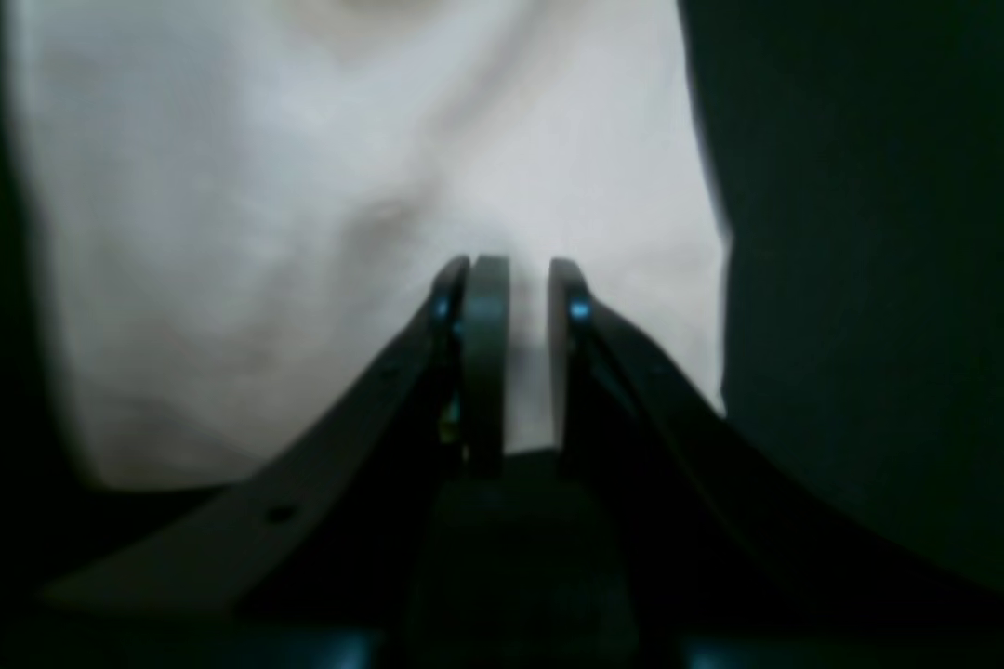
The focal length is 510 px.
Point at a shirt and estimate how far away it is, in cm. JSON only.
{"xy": [250, 233], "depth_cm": 16.7}
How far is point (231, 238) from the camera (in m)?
0.17
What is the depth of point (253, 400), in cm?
17.7
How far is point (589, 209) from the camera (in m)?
0.16
